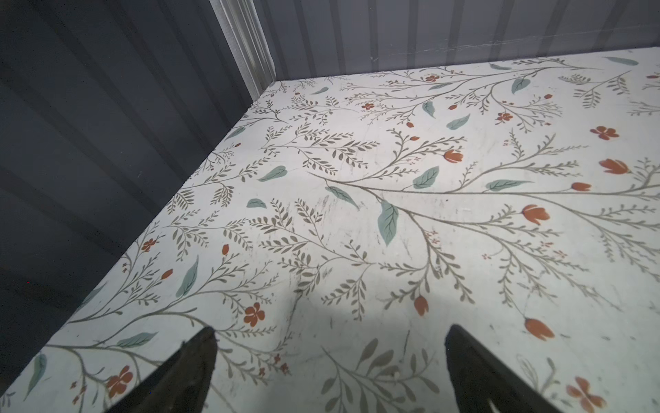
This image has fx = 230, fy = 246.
Q1. What is the depth value of the surface at (512, 396)?
a. 0.016 m
b. 0.062 m
c. 0.032 m
A1. b

Q2. Find the distance between the surface at (143, 53) and the camera.
a. 0.123 m
b. 0.267 m
c. 1.262 m
d. 0.581 m
A2. b

Q3. Camera distance of the surface at (587, 168)?
a. 0.172 m
b. 0.390 m
c. 0.259 m
A3. a

Q4. The surface at (84, 372) or the surface at (554, 123): which one is farther away from the camera?
a. the surface at (554, 123)
b. the surface at (84, 372)
A4. a

Q5. I'd like the distance from the camera to the surface at (370, 375).
a. 0.072 m
b. 0.123 m
A5. b

